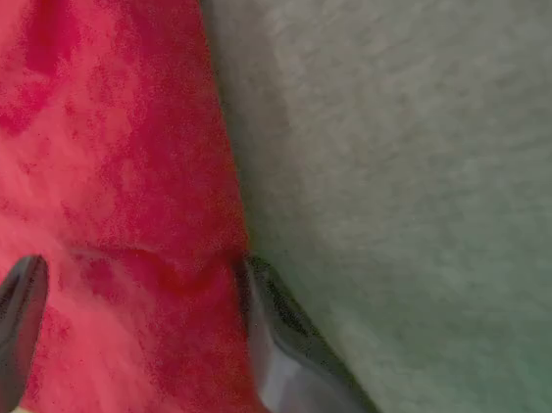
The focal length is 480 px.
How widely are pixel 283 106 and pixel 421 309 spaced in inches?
1.74

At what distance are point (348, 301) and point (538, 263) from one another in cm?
3.8

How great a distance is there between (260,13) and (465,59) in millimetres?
40

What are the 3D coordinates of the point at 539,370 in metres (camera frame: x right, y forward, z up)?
(0.035, 0.077, -0.023)

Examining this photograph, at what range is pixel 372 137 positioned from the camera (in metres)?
0.086

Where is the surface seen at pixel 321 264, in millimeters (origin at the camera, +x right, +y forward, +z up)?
(9, 106, -12)

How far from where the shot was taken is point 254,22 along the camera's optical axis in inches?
3.69

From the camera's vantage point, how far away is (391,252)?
3.57 inches

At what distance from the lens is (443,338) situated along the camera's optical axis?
8.8 centimetres

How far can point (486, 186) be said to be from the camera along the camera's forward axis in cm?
7.4

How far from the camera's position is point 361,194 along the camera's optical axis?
91 millimetres

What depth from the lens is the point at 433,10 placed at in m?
0.071

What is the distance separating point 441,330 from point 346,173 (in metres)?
0.030

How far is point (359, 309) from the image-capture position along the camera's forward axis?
10.2cm

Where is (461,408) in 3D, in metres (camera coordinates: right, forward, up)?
(0.030, 0.090, -0.034)

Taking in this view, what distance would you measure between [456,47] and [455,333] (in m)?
0.044

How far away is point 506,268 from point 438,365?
0.024 metres

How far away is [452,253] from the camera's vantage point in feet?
0.268
